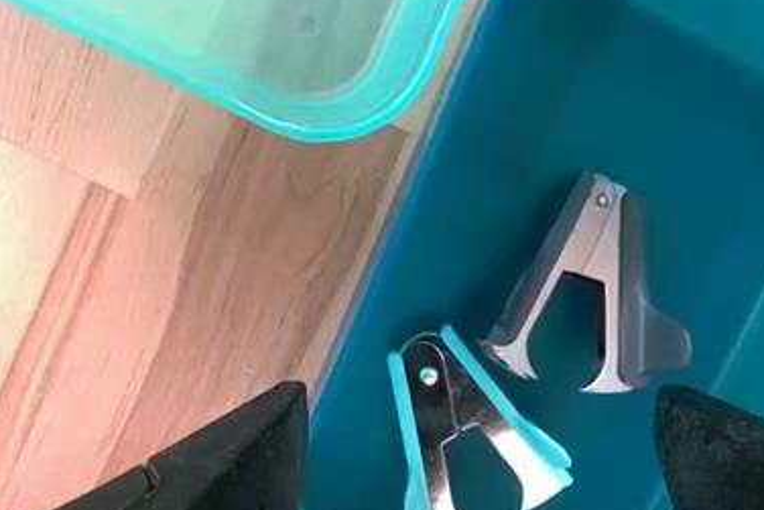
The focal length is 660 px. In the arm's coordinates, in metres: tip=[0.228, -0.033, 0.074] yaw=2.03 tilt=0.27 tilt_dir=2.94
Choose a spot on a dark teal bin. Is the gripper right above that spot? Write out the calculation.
Dark teal bin: at (724, 122)
Spot straight below the gripper: (419, 350)
Gap right in the image ≈ 0.087 m
Gap up in the image ≈ 0.061 m
Image right, in the arm's axes = (cos(yaw), sin(yaw)) = (cos(2.03), sin(2.03)) = (-0.443, 0.896)
Image up, in the arm's axes = (-sin(yaw), cos(yaw)) = (-0.896, -0.443)
Move = gap right * image right + gap up * image up = 0.087 * (-0.443, 0.896) + 0.061 * (-0.896, -0.443) = (-0.093, 0.051) m
New position = tip + move = (0.228, -0.033) + (-0.093, 0.051) = (0.135, 0.018) m
Distance to move = sqrt((-0.093)^2 + 0.051^2) = 0.106 m
Lined up (within 0.02 m)? 0.106 >= 0.02, so no
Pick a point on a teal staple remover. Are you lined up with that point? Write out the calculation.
Teal staple remover: at (431, 411)
Spot straight below the gripper: (419, 350)
Gap right in the image ≈ 0.002 m
Gap up in the image ≈ -0.016 m
Image right, in the arm's axes = (cos(yaw), sin(yaw)) = (cos(2.03), sin(2.03)) = (-0.443, 0.896)
Image up, in the arm's axes = (-sin(yaw), cos(yaw)) = (-0.896, -0.443)
Move = gap right * image right + gap up * image up = 0.002 * (-0.443, 0.896) + (-0.016) * (-0.896, -0.443) = (0.013, 0.009) m
New position = tip + move = (0.228, -0.033) + (0.013, 0.009) = (0.241, -0.024) m
Distance to move = sqrt(0.013^2 + 0.009^2) = 0.016 m
Lined up (within 0.02 m)? 0.016 < 0.02, so yes
